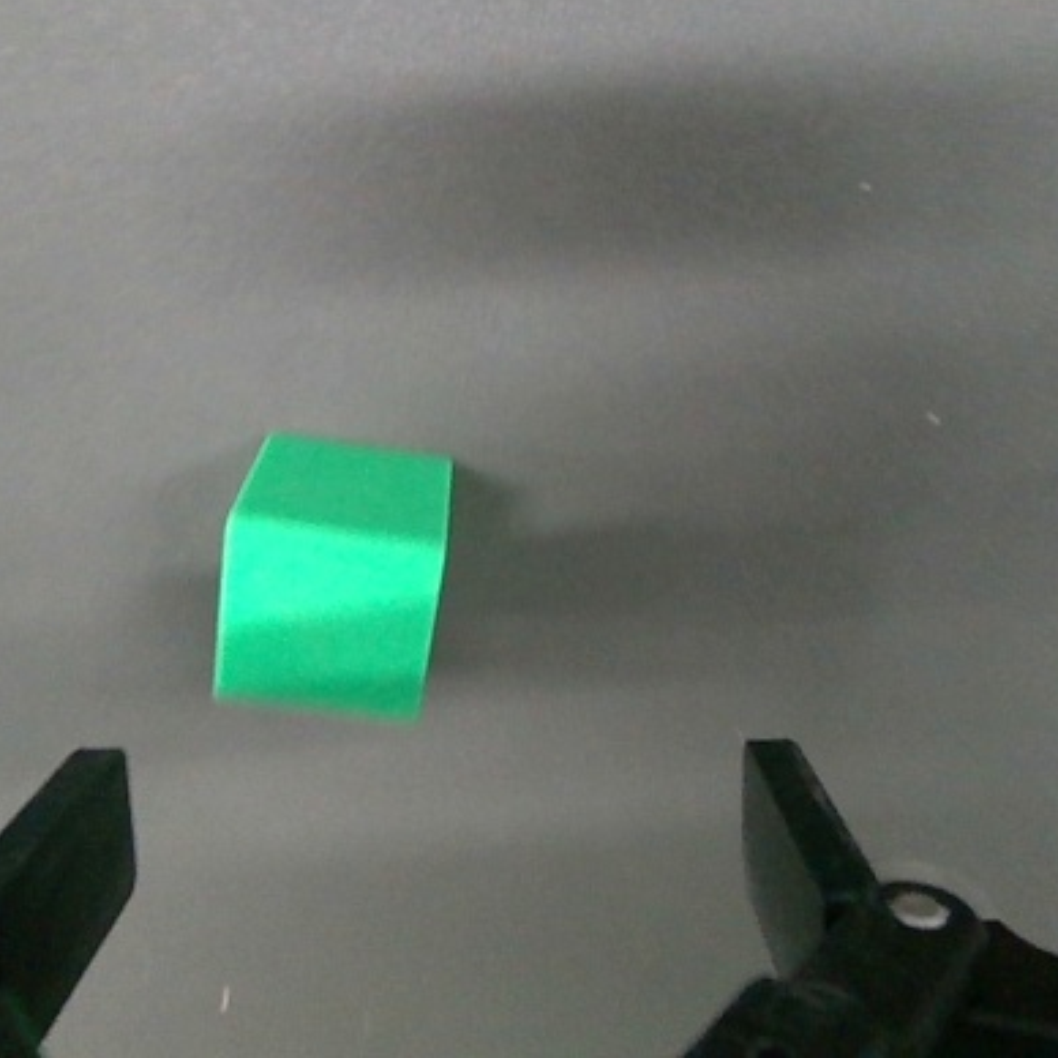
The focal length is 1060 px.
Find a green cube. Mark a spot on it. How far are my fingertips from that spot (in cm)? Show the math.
Where the fingertips would meet: pixel (441, 814), depth ≈ 16.4 cm
Green cube: pixel (334, 576), depth ≈ 16.8 cm
Forward = object depth − fingertip depth = 16.8 − 16.4 = 0.4 cm
Right of the fingertips ≈ -1.7 cm
Down from the fingertips ≈ -3.7 cm
Distance = √(forward² + right² + down²) = √(0.4² + (-1.7)² + (-3.7)²) = 4.1 cm
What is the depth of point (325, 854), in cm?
23.4
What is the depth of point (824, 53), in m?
0.17
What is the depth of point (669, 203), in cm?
18.1
